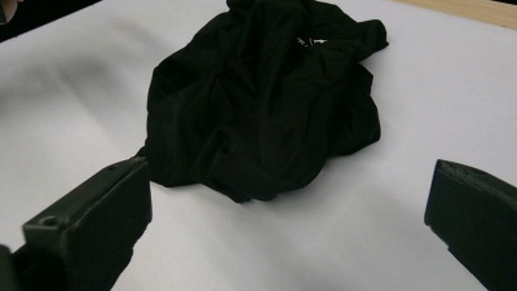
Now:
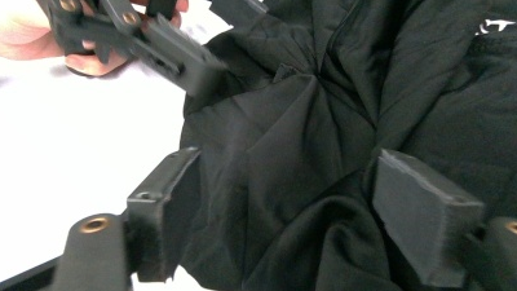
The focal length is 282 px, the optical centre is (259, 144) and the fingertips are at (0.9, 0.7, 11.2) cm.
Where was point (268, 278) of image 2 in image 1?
[197, 172]
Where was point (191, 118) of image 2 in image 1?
[153, 108]
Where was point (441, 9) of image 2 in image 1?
[276, 32]
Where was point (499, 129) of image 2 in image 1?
[302, 86]
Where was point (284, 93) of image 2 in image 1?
[198, 85]
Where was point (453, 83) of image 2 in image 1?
[286, 67]
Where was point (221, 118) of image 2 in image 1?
[169, 103]
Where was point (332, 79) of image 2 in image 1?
[227, 75]
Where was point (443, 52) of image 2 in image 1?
[279, 50]
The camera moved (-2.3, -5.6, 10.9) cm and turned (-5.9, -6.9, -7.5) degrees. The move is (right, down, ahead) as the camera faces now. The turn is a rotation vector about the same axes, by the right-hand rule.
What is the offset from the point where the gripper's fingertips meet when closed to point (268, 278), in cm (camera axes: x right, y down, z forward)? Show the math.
Same point in image 1: (197, 172)
Lens distortion: small
Without the rotation = (197, 172) rotated by (5.9, 6.9, 7.5) degrees = (231, 137)
Shift in y = 137 − 278 = -141 px
Pixels from centre = 137 − 144 = -7 px
Depth = (focal length × move down − pixels from centre × move ahead) / shift = (282 × (-5.6) − (-7) × 10.9) / (-141) = (-1579.2 − (-76.3)) / (-141) = -1502.9 / (-141) = 10.7 cm
Right of the camera = (x − centre x) × depth / focal length = (268 − 259) × 10.7 / 282 = 0.3 cm
Down from the camera = (y − centre y) × depth / focal length = (278 − 144) × 10.7 / 282 = 5.1 cm
Offset = (right, down, depth) − fingertips = (0.3, 5.1, 10.7) − (0.9, 0.7, 11.2) = (-0.6, 4.4, -0.5) cm
Would closing now pinch that exact spot? no
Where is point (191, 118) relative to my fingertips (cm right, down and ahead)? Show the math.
Same point in image 1: (153, 108)
Lens distortion: small
Without the rotation = (153, 108) rotated by (5.9, 6.9, 7.5) degrees = (196, 69)
Shift in y = 69 − 118 = -49 px
Pixels from centre = 69 − 144 = -75 px
Depth = (focal length × move down − pixels from centre × move ahead) / shift = (282 × (-5.6) − (-75) × 10.9) / (-49) = (-1579.2 − (-817.5)) / (-49) = -761.7 / (-49) = 15.5 cm
Right of the camera = (x − centre x) × depth / focal length = (191 − 259) × 15.5 / 282 = -3.7 cm
Down from the camera = (y − centre y) × depth / focal length = (118 − 144) × 15.5 / 282 = -1.4 cm
Offset = (right, down, depth) − fingertips = (-3.7, -1.4, 15.5) − (0.9, 0.7, 11.2) = (-4.6, -2.1, 4.3) cm
Would closing now pinch that exact spot? no
